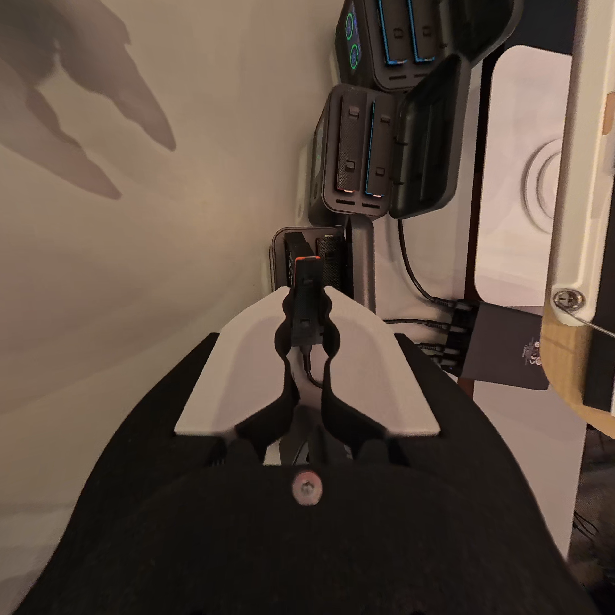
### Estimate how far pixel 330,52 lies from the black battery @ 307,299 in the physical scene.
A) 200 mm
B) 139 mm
A

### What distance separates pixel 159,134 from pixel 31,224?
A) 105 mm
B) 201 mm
A

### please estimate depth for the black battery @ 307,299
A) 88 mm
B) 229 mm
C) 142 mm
C

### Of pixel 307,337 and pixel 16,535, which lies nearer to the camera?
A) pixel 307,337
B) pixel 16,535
A

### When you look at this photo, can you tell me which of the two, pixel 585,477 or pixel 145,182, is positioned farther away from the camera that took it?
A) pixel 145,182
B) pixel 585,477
B

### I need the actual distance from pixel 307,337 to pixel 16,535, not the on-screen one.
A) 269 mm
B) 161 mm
A

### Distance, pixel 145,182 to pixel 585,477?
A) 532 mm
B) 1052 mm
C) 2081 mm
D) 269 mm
C

